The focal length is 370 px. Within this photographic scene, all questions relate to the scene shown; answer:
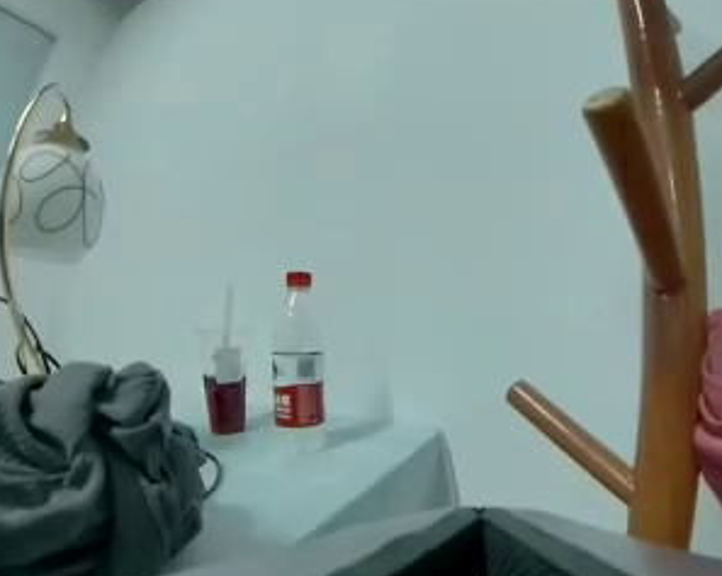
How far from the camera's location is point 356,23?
2.447 ft

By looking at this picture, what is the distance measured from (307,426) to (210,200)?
0.607 meters

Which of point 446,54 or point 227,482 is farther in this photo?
point 446,54

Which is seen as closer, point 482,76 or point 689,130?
point 689,130

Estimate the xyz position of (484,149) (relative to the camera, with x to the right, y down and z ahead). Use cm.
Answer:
(18.4, -22.3, 54.3)

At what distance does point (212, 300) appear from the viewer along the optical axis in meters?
0.773

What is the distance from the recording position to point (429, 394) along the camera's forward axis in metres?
0.519

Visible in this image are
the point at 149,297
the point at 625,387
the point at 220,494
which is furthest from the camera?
the point at 149,297

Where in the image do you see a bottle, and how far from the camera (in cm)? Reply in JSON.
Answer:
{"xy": [295, 356], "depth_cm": 42.9}

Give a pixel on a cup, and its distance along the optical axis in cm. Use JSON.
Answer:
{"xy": [224, 394], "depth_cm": 50.2}

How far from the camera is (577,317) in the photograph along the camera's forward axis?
43.2cm

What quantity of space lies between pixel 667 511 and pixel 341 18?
994 millimetres

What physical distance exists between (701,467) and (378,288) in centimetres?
50.9

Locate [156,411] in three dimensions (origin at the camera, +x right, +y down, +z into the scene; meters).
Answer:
(-0.110, 0.061, 0.187)

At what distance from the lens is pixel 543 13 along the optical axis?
53.8 cm

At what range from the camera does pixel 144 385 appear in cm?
18.9

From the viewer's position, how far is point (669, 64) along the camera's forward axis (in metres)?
0.137

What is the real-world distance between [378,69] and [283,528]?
0.745 metres

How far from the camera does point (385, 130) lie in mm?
641
